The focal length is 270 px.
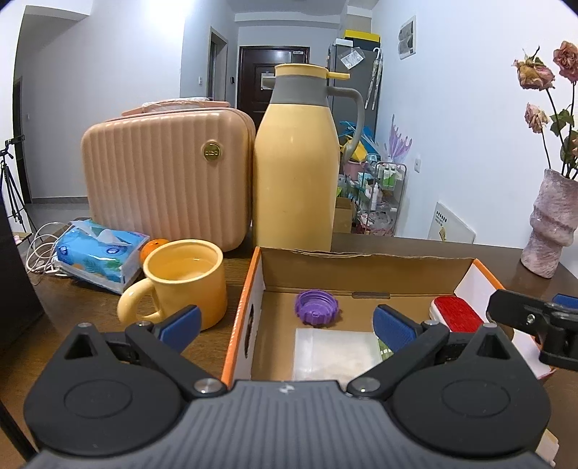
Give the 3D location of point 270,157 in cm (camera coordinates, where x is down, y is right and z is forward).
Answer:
(-11.8, -2.5, 37.1)

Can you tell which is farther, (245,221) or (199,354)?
(245,221)

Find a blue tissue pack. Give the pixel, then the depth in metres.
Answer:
(101,254), 0.309 metres

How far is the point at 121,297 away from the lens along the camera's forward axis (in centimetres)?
23.9

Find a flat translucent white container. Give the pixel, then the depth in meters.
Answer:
[336, 352], 0.221 meters

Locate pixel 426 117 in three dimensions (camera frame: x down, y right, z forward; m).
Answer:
(-0.813, 0.907, 1.470)

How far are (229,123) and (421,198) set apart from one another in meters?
1.574

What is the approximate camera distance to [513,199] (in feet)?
2.442

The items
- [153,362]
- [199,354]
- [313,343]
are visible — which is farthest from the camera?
[199,354]

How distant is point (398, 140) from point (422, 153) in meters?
0.491

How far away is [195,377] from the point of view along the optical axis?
0.063 metres

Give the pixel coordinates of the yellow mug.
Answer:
(184, 278)

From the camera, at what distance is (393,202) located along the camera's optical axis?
1966mm

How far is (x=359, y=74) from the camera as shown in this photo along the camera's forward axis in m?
2.375

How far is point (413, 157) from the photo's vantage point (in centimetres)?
170.4

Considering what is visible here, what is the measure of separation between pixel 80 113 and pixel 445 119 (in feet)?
11.358

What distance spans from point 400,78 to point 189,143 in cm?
222.1

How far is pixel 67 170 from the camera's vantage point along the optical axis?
96.09 inches

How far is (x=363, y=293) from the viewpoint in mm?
365

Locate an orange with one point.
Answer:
(154, 247)

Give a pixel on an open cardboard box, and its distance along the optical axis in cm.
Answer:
[361, 265], 34.6 cm

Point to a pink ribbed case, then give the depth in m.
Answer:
[166,177], 0.370 m

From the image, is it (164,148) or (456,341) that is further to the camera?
(164,148)
